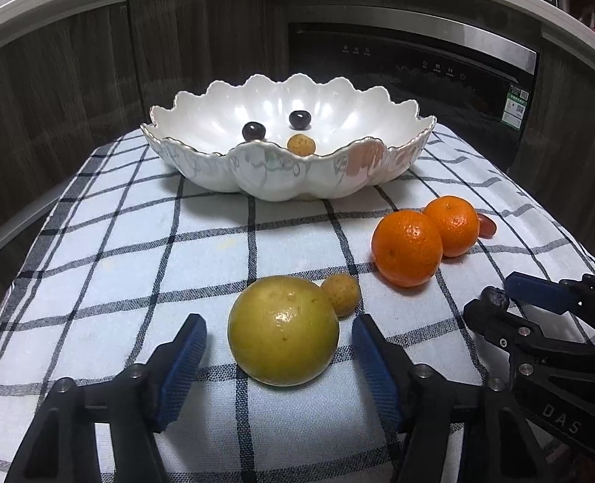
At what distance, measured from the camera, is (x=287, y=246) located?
7.19 inches

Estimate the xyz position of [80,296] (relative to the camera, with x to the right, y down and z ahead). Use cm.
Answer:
(-14.6, 3.7, 13.5)

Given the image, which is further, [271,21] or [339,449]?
[271,21]

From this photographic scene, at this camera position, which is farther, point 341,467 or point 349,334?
point 349,334

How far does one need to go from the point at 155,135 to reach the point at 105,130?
332mm

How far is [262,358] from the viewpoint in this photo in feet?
0.300

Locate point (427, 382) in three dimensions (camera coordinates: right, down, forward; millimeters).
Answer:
(41, 43, 68)

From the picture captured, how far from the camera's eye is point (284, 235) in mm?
191

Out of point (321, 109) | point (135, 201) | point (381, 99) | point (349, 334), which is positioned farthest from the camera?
point (321, 109)

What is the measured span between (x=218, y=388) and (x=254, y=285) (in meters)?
0.054

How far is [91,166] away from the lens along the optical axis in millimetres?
268

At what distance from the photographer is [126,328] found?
4.92 inches

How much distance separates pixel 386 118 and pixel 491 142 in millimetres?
327

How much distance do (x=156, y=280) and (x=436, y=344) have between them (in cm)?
17.2

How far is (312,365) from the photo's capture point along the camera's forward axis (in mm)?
96

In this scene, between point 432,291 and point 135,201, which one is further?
point 135,201

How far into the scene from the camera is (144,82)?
40.1cm

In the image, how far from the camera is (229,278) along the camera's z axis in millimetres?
160

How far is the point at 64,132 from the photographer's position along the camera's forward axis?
12.45 inches

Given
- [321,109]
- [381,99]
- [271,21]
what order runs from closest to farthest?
1. [381,99]
2. [321,109]
3. [271,21]

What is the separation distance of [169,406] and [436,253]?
14.6 cm

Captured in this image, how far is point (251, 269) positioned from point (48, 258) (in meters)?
0.183

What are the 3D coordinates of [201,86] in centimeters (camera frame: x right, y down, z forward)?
(-21.2, -35.5, 51.1)
